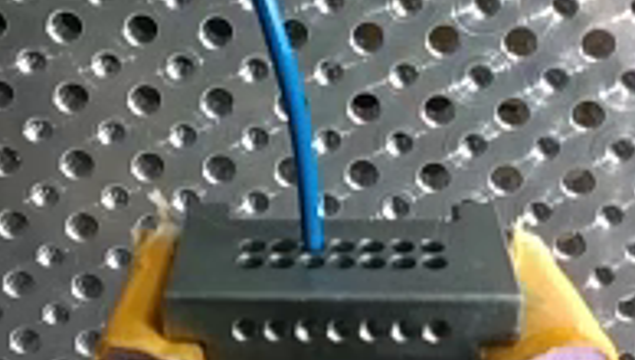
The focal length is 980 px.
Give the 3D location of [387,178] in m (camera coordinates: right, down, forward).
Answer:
(0.020, 0.000, 0.276)

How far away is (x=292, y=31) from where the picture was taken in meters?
0.262

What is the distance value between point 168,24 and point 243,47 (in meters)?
0.021

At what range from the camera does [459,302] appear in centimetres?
10.7

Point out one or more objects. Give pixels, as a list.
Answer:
- connector [345,273]

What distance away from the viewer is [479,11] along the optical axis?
25.5 centimetres

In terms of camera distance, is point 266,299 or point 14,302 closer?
point 266,299

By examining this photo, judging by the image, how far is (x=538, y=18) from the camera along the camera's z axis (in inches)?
9.98

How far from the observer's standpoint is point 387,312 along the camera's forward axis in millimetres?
107

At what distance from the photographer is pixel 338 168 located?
0.275 meters

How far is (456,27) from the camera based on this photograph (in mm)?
256

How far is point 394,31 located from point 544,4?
3.9cm

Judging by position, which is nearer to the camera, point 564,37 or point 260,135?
point 564,37

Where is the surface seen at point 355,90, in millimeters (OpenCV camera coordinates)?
(10, -24, 264)

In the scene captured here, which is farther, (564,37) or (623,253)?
(623,253)

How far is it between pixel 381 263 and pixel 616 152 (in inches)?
7.03

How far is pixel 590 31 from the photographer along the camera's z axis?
0.254 meters
